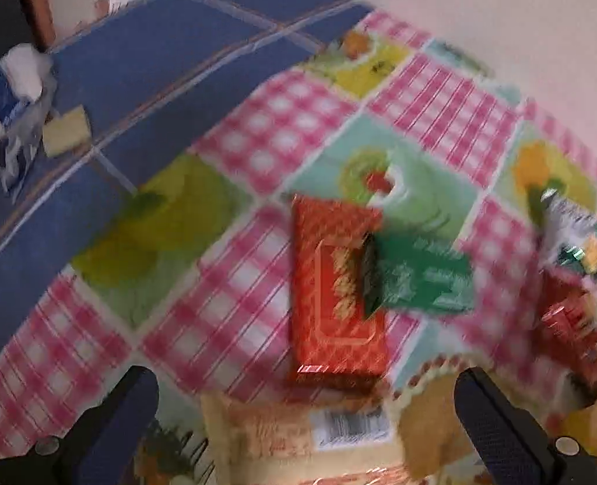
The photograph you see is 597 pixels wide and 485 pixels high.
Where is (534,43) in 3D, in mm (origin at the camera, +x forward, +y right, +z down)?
(274, 246, -216)

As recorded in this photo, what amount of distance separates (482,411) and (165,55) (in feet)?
1.160

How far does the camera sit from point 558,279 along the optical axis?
0.678ft

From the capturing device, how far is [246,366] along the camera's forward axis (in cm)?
18.2

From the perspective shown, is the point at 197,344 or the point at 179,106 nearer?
the point at 197,344

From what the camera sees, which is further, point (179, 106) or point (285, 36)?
point (285, 36)

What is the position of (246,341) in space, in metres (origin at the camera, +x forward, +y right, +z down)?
(0.188, -0.028, 0.054)

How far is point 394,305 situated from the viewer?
0.567 ft

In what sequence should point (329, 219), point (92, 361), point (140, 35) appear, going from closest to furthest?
point (92, 361) → point (329, 219) → point (140, 35)

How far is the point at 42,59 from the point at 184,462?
348 mm

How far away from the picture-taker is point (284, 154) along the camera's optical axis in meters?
0.246

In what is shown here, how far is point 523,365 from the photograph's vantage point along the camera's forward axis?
0.651 feet

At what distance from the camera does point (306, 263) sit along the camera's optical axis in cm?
20.0

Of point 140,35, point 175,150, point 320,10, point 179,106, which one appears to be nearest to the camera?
point 175,150

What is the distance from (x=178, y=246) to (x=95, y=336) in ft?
0.242

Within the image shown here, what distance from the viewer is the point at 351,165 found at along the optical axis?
0.818ft

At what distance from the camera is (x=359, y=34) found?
13.01 inches

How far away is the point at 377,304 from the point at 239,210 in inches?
4.11

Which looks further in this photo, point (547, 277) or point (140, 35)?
point (140, 35)

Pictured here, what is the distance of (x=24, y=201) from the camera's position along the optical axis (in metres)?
0.207

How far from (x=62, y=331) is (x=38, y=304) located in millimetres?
28

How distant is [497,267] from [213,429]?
21.1cm

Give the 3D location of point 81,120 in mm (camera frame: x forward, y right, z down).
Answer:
(230, -167, -97)
